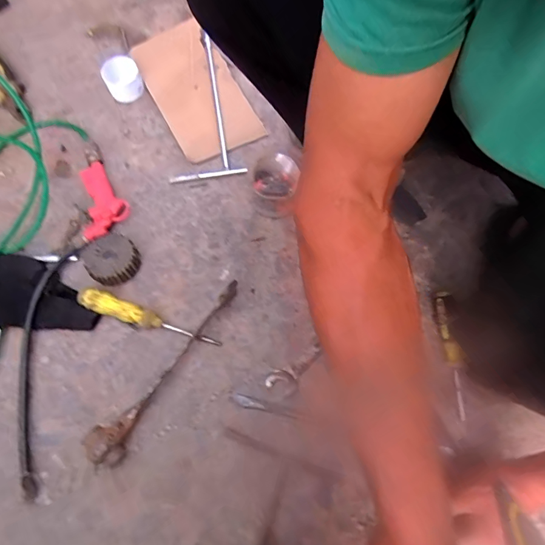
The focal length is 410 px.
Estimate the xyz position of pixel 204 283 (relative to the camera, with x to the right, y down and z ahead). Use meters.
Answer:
(-0.100, 0.016, 0.595)

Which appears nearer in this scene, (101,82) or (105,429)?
(105,429)

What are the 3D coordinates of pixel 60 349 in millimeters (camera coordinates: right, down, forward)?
(-291, 105, 558)

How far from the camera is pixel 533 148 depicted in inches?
10.65

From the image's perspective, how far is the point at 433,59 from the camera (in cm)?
21.8

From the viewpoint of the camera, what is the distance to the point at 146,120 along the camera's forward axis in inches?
27.35

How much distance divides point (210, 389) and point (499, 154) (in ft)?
1.394

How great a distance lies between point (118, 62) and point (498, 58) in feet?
2.073

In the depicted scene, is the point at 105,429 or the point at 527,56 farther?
the point at 105,429

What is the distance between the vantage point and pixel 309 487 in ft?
1.677

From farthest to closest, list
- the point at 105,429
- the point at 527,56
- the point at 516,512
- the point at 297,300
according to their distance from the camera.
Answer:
the point at 297,300
the point at 105,429
the point at 516,512
the point at 527,56

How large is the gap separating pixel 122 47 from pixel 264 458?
75.4 cm

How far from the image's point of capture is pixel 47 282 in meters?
0.574

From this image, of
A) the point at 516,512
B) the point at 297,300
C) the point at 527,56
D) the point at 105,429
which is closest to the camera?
the point at 527,56

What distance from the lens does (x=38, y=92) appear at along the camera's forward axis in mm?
708

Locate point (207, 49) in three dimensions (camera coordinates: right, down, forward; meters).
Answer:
(-0.115, -0.393, 0.717)

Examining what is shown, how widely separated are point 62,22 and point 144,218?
44.4 centimetres

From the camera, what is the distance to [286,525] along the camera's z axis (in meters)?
0.495

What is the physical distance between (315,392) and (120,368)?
0.876ft

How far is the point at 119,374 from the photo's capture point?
554mm

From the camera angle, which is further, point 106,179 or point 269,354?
point 106,179

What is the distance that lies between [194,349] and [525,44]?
0.473 metres

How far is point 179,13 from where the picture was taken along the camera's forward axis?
2.580 ft
